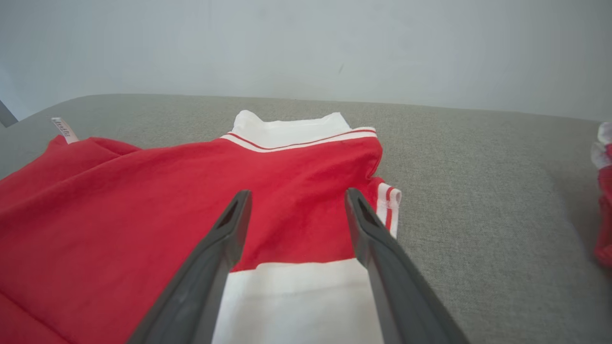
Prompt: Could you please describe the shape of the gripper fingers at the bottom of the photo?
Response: They are long and narrow, tapering towards their tips.

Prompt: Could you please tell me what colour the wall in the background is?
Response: The wall is a pale whitish grey.

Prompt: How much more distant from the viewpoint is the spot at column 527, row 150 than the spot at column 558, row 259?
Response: Roughly 8 centimetres.

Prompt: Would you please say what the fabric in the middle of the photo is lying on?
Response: A grey surface

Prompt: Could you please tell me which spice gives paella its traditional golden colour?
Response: Saffron

